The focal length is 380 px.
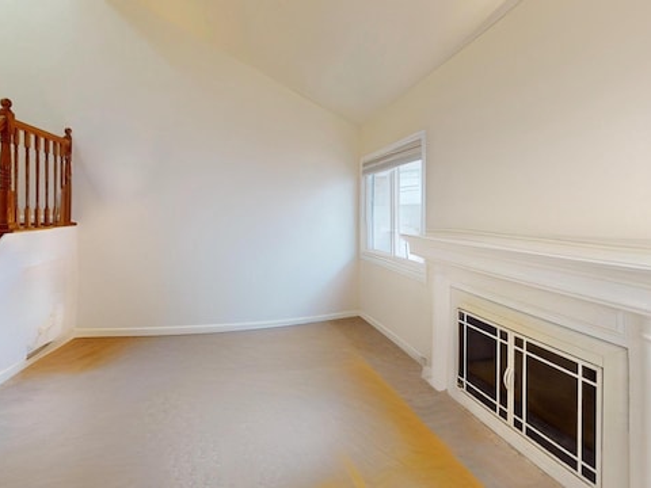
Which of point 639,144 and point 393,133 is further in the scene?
point 393,133

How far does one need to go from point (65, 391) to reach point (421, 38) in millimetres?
3510

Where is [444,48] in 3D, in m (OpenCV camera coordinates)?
(0.80, -1.32, 2.56)

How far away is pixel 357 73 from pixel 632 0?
2219 millimetres

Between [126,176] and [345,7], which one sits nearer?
[345,7]

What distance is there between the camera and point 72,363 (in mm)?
3237

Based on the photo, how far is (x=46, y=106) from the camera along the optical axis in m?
3.83

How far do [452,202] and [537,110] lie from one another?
2.88 feet

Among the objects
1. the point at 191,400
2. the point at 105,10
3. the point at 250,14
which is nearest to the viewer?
the point at 191,400

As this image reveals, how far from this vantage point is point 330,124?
4.45 meters

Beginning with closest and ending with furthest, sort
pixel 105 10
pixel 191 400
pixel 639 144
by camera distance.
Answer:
pixel 639 144 → pixel 191 400 → pixel 105 10

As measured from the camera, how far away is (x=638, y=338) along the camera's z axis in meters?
1.36

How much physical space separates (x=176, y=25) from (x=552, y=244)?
409 cm

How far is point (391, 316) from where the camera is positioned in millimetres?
3803

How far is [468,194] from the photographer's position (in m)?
2.49

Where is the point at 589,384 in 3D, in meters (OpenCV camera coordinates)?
(1.10, 0.58, 1.59)

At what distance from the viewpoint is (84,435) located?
84.0 inches

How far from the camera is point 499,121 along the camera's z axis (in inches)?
85.7

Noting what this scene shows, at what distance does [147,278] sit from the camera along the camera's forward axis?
4.03 metres

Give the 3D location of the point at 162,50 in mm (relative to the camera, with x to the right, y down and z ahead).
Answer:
(-1716, -2027, 3957)

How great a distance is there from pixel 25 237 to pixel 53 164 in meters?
1.00

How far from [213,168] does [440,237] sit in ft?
8.88

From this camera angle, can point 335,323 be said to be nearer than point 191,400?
No
